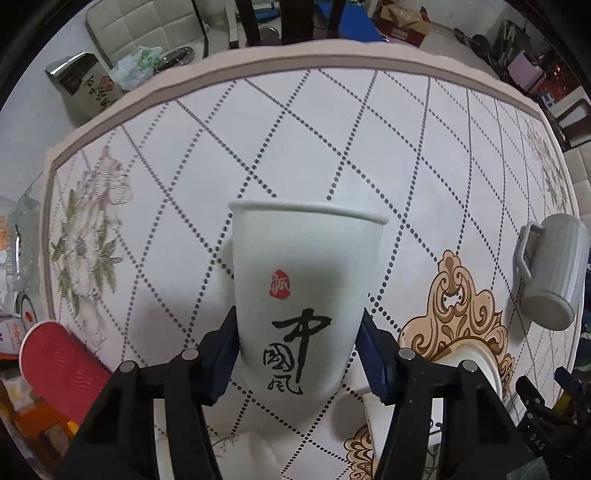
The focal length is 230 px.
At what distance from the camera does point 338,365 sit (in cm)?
9.3

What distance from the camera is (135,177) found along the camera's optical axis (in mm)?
152

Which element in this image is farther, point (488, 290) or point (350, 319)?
point (488, 290)

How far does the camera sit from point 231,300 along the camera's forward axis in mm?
147

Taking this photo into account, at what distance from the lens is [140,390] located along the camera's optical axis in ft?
0.184

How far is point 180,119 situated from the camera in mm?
157

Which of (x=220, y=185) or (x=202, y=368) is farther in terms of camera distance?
(x=220, y=185)

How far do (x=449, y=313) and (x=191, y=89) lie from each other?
0.993ft

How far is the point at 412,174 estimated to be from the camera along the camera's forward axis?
6.15 inches

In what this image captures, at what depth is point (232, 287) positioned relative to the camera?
5.82 inches

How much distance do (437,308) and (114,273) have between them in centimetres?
26.5

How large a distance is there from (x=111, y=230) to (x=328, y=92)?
22.3 centimetres

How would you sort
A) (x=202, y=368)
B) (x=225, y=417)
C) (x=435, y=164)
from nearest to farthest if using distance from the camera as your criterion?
(x=202, y=368) → (x=225, y=417) → (x=435, y=164)

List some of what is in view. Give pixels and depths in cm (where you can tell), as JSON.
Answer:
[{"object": "red ribbed cup", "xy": [62, 365]}, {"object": "plastic bottle", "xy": [18, 243]}, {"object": "patterned table", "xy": [332, 140], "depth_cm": 15.7}, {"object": "white paper cup", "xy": [303, 295], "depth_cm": 7.8}]

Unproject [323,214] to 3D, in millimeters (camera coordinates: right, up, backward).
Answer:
(9, 11, -72)

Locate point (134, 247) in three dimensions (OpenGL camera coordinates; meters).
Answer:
(-0.130, 0.002, -0.148)

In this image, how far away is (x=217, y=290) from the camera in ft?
0.484
